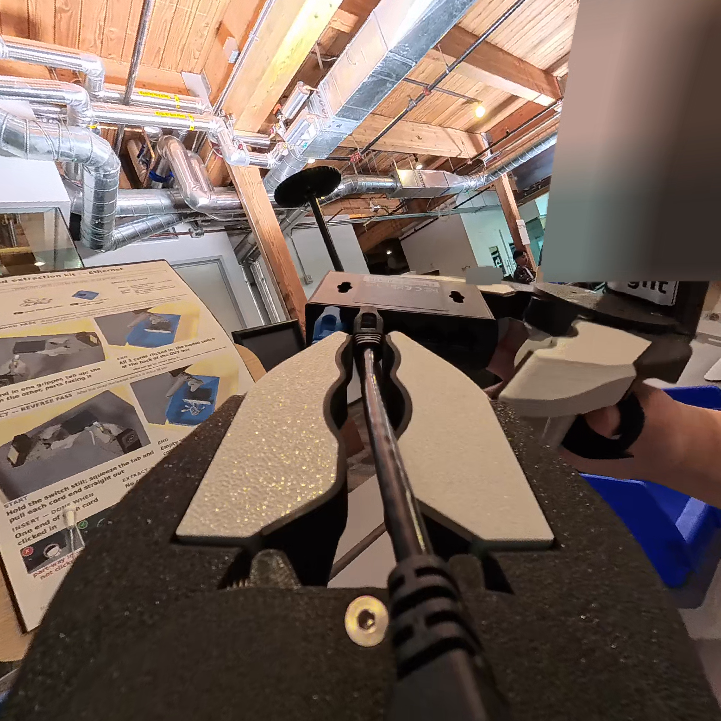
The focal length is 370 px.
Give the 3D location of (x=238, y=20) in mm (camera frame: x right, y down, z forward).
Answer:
(-829, -2350, 2603)

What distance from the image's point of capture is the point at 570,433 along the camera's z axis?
0.480 ft

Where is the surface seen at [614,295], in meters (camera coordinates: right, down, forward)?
(0.148, -0.038, 0.211)

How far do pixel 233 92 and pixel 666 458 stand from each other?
3544 millimetres

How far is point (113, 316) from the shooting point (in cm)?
51.1

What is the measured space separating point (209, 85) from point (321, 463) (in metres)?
3.956

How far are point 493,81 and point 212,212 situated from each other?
3296 millimetres

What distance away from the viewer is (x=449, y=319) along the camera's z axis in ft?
0.505

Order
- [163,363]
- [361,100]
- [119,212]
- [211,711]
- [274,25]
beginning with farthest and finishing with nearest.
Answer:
1. [119,212]
2. [361,100]
3. [274,25]
4. [163,363]
5. [211,711]

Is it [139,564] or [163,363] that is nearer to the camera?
[139,564]

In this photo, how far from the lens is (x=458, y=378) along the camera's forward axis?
0.103m

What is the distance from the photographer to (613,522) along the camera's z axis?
6.5 centimetres

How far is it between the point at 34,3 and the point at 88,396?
3202 millimetres

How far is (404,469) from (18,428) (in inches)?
18.53

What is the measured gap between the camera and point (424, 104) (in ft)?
15.353

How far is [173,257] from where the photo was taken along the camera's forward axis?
13.137 feet

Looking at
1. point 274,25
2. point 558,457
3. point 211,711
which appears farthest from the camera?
point 274,25

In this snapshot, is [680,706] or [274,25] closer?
[680,706]

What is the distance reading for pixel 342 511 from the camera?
0.251 feet

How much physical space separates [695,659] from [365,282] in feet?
0.509

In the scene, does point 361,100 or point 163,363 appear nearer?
point 163,363

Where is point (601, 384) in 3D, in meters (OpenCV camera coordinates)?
(0.078, 0.008, 0.118)

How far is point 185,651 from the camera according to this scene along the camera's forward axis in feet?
0.154
